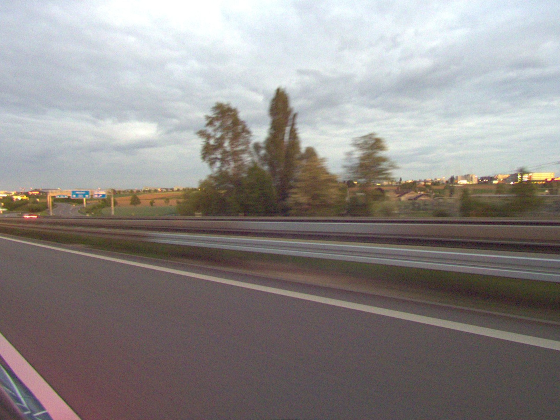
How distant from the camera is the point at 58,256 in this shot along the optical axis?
12889 mm

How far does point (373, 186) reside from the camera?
63.7 meters

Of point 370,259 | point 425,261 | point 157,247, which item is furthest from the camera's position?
point 157,247

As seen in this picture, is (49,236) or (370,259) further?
(49,236)

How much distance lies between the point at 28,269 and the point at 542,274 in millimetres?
11666

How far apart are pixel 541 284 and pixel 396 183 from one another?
6081 cm

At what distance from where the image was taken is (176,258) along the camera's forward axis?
37.3 feet

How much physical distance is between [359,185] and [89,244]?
5353cm

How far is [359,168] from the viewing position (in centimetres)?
6166

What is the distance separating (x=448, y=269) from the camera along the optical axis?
5.50 metres

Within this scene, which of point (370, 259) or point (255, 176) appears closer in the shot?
point (370, 259)

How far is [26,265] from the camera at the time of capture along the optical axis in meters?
10.7

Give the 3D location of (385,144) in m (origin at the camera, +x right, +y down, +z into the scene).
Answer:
(21.12, -12.70, 68.92)

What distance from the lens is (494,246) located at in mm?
7754

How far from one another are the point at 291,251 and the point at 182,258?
16.0 feet

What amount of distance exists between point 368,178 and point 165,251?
181ft

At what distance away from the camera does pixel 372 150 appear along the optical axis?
62829 millimetres

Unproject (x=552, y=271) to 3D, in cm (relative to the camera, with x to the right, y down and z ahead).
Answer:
(368, 81, 461)

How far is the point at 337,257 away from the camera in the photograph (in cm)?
688

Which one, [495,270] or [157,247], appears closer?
[495,270]

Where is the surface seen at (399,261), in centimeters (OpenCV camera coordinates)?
(208, 87, 600)

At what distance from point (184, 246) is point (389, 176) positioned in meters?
57.3

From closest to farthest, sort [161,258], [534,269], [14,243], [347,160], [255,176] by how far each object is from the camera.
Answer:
[534,269], [161,258], [14,243], [347,160], [255,176]
